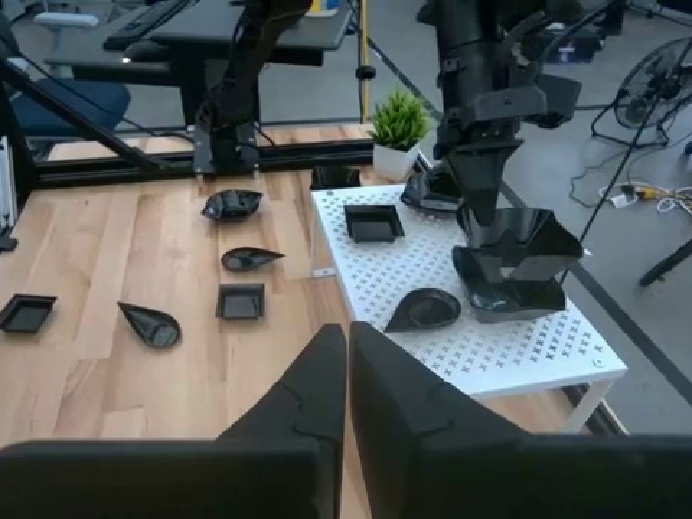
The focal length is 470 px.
Work out how far the point at (623, 186) is from the glossy black wavy-edged plate seen at (524, 235).
A. 276.0cm
B. 183.4cm
A. 276.0cm
camera to the glossy black wavy-edged plate seen at (524, 235) distance pls
A. 22.7cm
B. 75.3cm
C. 12.5cm
D. 41.4cm
D. 41.4cm
Please tell me the depth of the point at (659, 98) as seen from the camera.
A. 280.1cm
B. 128.1cm
C. 612.3cm
A. 280.1cm
Depth comparison between the point at (408, 388) and the small green potted plant seen at (401, 118): which is farther?
A. the point at (408, 388)
B. the small green potted plant seen at (401, 118)
B. the small green potted plant seen at (401, 118)
Using depth, how far is the small green potted plant seen at (401, 118) from the point at (635, 489)?
A. 165.9cm
B. 83.0cm
C. 117.4cm
B. 83.0cm
Which object lies further away from the lens, the point at (156, 30) or the point at (635, 489)?
A. the point at (635, 489)
B. the point at (156, 30)
B. the point at (156, 30)
